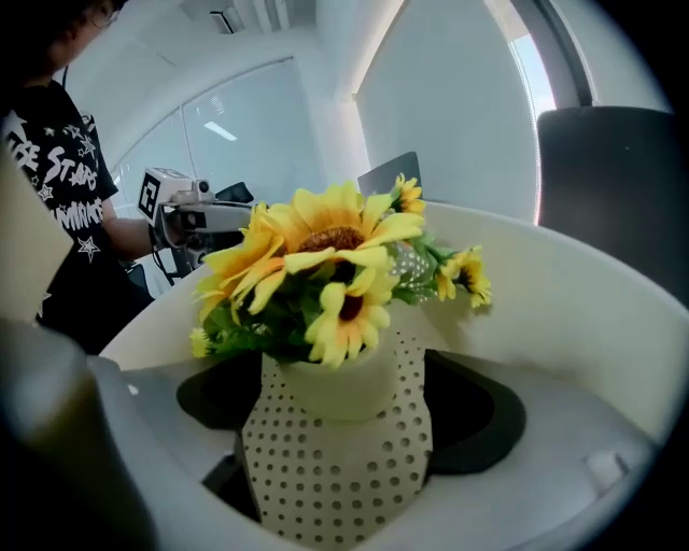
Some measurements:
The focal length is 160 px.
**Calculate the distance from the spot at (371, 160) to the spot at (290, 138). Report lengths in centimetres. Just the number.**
72.0

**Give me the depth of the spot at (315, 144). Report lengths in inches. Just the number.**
45.3

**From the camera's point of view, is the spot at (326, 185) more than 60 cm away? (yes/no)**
Yes.

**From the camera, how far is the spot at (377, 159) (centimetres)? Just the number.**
104.0

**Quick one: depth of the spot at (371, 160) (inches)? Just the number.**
45.1

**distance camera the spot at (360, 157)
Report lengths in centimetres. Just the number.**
120.3

